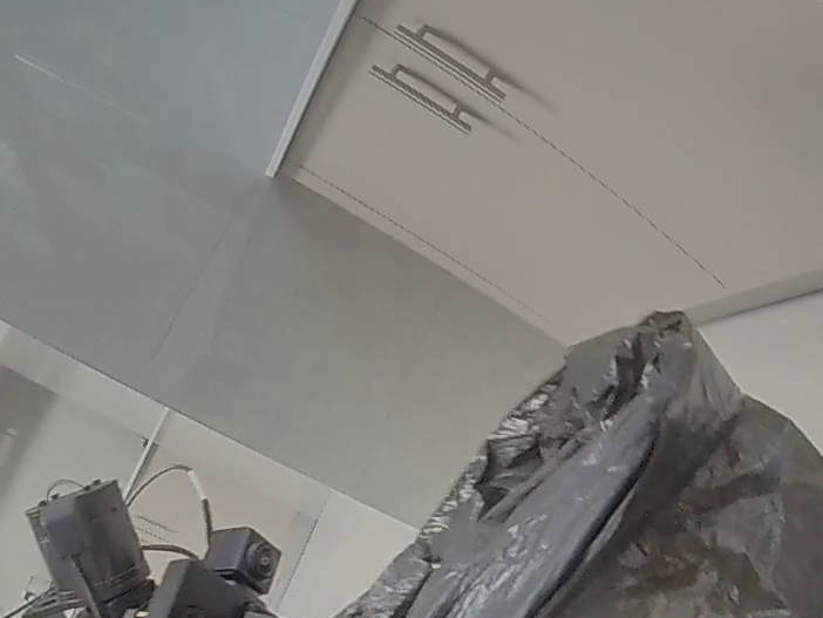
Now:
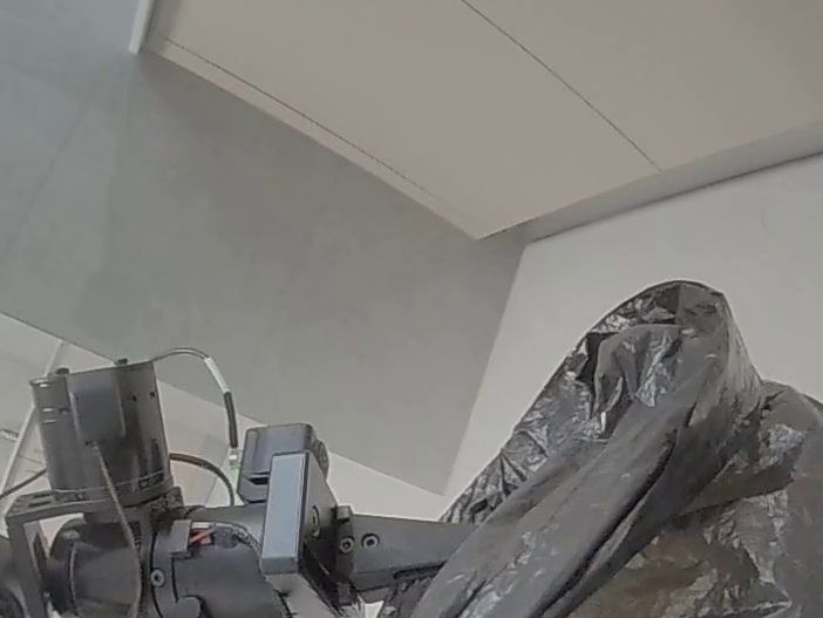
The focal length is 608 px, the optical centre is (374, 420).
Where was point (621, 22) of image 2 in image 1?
[697, 175]
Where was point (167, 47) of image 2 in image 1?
[299, 173]
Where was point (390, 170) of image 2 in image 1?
[491, 285]
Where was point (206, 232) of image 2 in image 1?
[331, 337]
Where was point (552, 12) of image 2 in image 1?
[639, 166]
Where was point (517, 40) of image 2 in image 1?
[608, 186]
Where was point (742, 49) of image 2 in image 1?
[799, 197]
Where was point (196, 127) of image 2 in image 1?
[323, 243]
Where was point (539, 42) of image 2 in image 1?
[627, 189]
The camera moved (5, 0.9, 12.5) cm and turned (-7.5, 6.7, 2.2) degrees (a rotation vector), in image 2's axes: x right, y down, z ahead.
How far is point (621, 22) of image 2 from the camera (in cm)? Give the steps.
Same point in image 1: (697, 175)
Lens distortion: too large to triangulate
Depth by eye ≈ 52.7 cm
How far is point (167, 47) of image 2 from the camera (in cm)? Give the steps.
Same point in image 1: (299, 173)
Lens distortion: too large to triangulate
Depth by eye ≈ 80.6 cm
